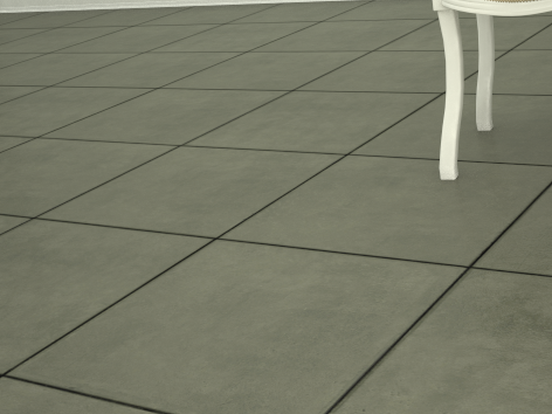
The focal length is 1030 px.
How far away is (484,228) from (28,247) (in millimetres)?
1061

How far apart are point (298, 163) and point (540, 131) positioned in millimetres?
657

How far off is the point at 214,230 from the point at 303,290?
1.43ft

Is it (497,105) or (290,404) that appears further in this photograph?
(497,105)

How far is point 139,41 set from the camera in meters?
5.03

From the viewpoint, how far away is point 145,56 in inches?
182

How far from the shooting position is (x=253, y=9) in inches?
216

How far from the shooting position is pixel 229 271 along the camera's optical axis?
217cm

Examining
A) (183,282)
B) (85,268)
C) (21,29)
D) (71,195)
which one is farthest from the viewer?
(21,29)

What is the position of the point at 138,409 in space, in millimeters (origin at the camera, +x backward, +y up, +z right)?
(-1714, -313, -214)

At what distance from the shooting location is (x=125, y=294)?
84.7 inches

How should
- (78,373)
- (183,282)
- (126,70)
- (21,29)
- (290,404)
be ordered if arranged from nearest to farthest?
1. (290,404)
2. (78,373)
3. (183,282)
4. (126,70)
5. (21,29)

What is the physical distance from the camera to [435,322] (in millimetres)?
1826

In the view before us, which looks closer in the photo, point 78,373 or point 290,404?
point 290,404

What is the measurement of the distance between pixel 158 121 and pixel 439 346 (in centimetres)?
191

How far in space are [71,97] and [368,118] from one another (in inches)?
55.0

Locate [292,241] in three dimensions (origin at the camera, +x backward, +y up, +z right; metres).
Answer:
(-2.28, -0.07, 0.04)

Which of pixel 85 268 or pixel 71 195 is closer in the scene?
pixel 85 268

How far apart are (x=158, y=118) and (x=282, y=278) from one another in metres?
1.52

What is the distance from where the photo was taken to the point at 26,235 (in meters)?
2.58

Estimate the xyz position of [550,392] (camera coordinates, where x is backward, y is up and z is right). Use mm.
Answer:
(-1564, -271, 405)

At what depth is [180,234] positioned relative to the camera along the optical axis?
2.42 m

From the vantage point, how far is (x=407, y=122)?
3.01m
